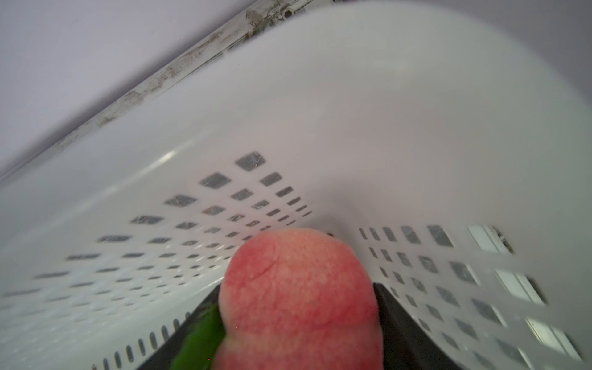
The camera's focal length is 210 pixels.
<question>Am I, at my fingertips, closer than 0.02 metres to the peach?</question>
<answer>no</answer>
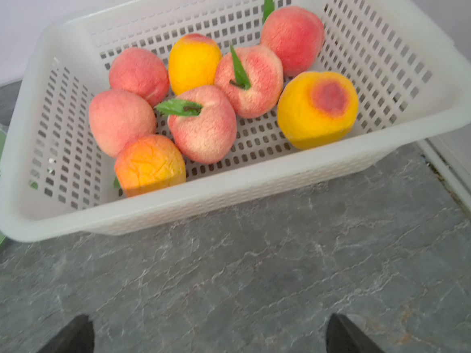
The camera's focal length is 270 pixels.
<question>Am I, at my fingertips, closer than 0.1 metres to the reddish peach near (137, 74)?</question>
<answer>no</answer>
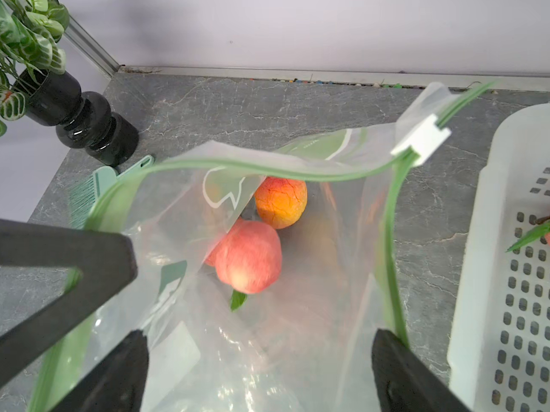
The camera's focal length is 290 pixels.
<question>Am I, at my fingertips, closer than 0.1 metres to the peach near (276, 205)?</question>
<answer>no</answer>
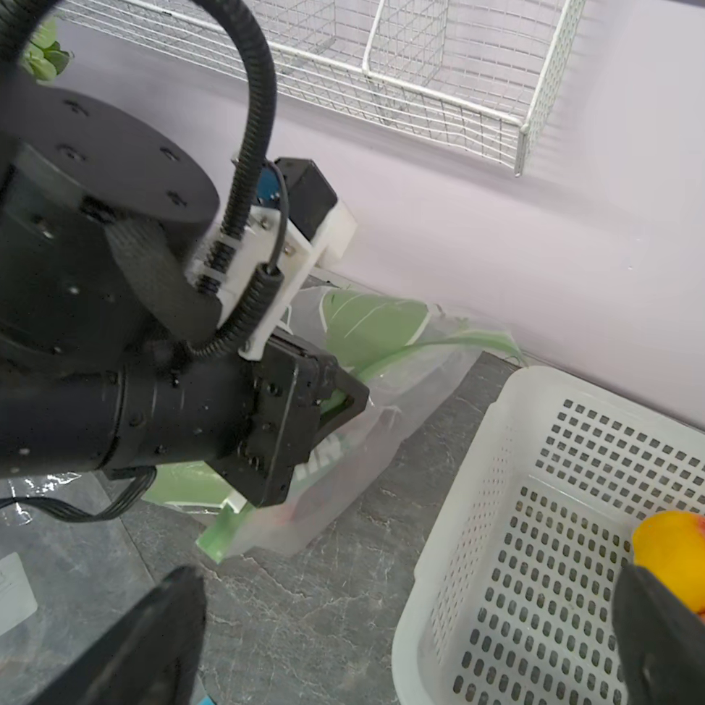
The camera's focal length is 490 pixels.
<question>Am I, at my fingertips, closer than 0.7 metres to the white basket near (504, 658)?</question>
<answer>yes</answer>
